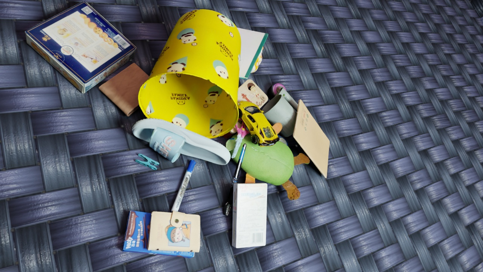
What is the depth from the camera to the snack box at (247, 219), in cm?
86.7
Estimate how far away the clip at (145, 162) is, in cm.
83.5
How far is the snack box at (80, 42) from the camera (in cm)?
86.1
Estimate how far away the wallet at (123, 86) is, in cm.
87.1
